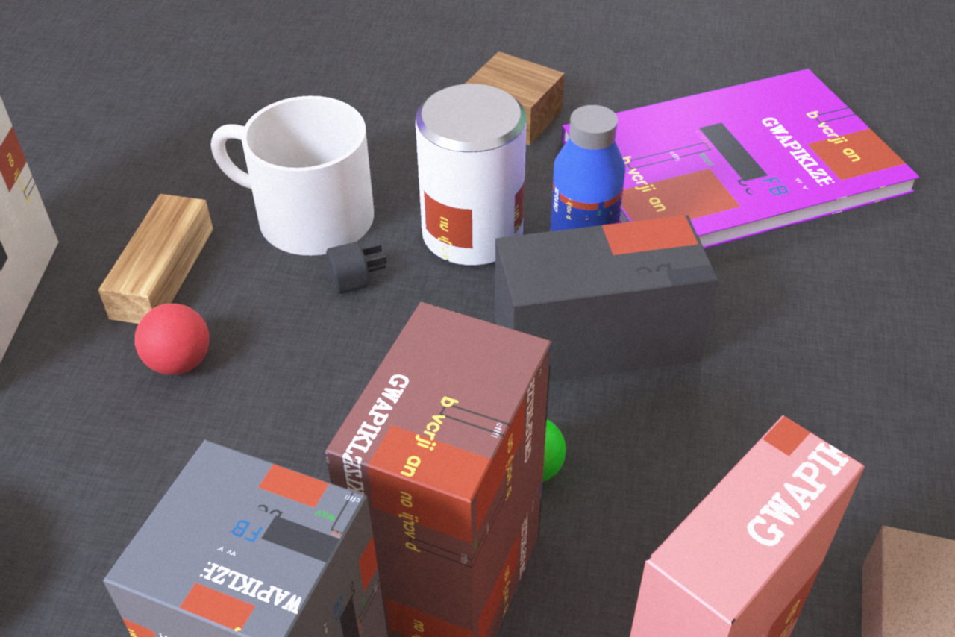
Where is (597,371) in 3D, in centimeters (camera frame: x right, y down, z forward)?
(7.8, 3.4, 68.8)

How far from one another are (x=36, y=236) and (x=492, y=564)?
0.436 metres

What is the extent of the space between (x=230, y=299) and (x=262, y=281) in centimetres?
2.6

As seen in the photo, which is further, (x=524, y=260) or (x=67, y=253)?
(x=67, y=253)

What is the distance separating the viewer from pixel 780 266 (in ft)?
2.500

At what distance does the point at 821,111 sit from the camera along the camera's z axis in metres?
0.864

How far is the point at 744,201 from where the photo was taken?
78.8cm

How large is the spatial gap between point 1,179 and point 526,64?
0.413 metres

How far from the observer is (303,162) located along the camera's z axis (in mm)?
814

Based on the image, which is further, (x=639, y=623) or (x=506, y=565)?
(x=506, y=565)

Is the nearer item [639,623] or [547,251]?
[639,623]

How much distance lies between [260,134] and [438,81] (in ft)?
0.690

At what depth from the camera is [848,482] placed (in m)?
0.440

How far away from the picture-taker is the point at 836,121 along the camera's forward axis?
2.804ft

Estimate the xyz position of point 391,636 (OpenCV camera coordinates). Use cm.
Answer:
(-4.5, 16.5, 55.1)

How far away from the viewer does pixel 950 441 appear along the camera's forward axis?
2.147 feet

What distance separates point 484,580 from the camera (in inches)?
19.65
